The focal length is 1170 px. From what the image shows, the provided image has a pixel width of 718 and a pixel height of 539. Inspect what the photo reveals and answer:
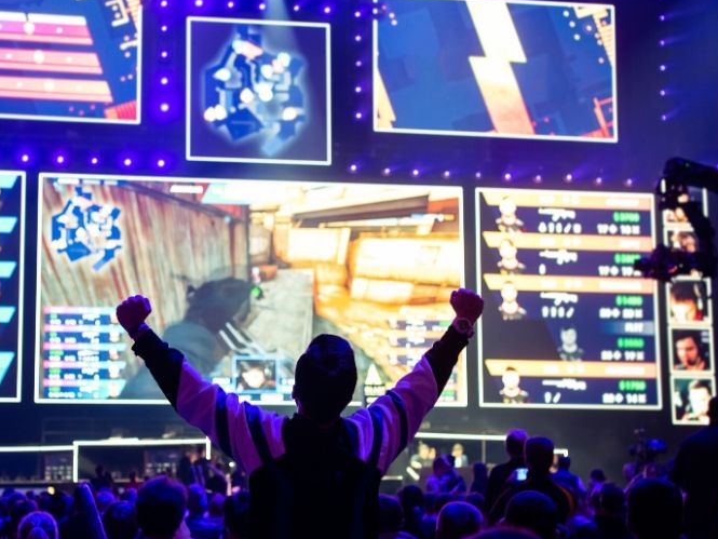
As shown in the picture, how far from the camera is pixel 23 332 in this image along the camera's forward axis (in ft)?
49.4

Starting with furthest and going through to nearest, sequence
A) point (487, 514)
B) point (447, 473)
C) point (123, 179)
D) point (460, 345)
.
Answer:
point (123, 179) → point (447, 473) → point (487, 514) → point (460, 345)

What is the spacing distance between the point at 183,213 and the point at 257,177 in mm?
1253

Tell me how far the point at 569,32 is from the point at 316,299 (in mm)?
5575

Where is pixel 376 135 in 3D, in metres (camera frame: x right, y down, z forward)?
(0.25, -1.94, 17.02)

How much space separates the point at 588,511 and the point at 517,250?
286 inches

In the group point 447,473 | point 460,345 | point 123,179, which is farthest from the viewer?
point 123,179

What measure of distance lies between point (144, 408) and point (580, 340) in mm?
6130

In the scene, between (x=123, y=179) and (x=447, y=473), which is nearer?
(x=447, y=473)

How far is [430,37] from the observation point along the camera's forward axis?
17.1m

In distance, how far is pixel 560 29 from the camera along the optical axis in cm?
1754

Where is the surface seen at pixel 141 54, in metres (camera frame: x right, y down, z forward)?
(-3.01, -2.99, 16.07)

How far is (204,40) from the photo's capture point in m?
16.2

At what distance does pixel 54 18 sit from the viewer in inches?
614

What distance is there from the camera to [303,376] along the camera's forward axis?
320cm

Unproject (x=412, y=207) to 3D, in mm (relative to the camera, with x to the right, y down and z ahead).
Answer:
(746, -859, 16462)

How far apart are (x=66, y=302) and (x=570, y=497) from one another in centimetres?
996

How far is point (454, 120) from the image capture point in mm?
16981

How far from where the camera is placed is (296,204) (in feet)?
52.7

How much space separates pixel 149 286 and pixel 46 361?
1681 mm

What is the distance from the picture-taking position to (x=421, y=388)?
11.5 ft

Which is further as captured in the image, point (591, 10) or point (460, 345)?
point (591, 10)

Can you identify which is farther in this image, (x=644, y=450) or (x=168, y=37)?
(x=168, y=37)
